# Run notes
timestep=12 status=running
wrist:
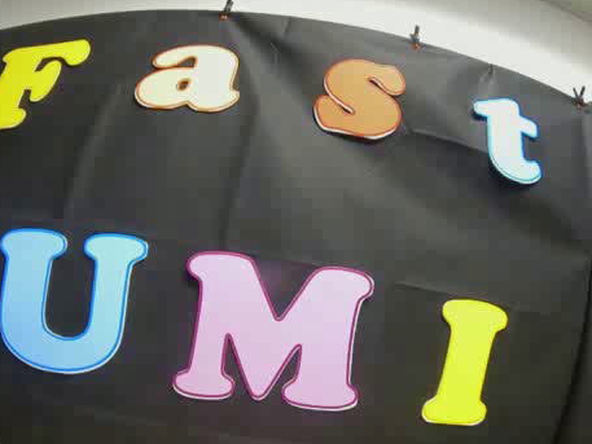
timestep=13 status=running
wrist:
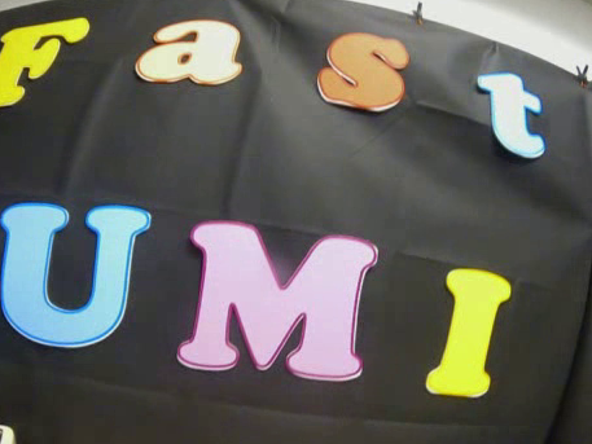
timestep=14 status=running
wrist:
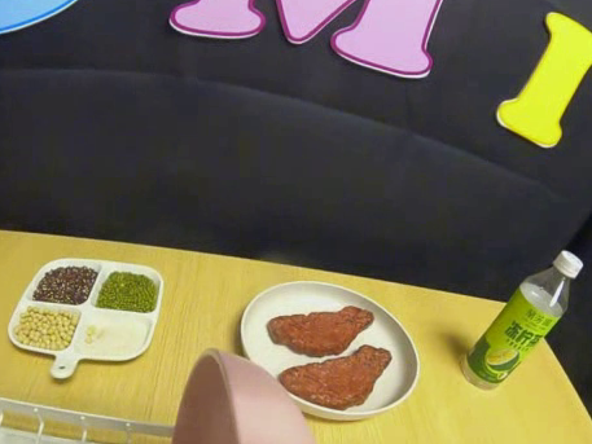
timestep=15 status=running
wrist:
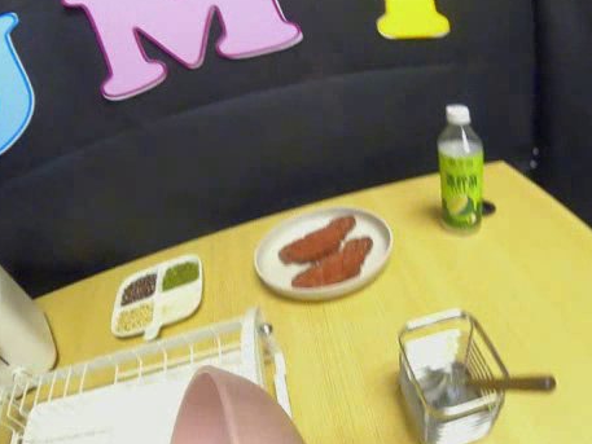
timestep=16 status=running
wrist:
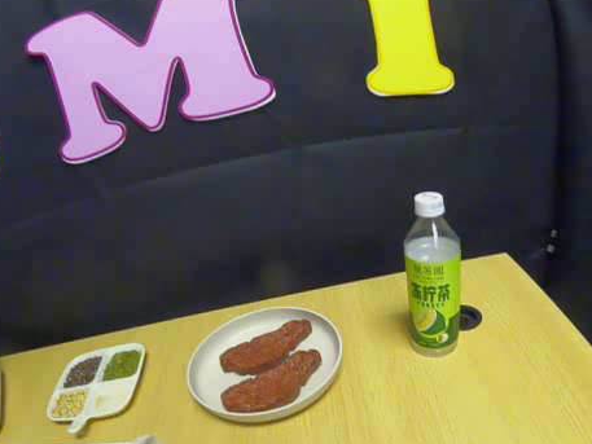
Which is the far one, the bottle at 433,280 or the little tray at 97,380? The little tray
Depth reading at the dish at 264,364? 482 millimeters
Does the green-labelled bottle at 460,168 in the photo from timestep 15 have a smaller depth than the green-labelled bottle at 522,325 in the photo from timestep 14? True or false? False
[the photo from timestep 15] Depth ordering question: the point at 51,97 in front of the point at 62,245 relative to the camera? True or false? True
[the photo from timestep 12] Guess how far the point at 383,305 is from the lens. 819 millimeters
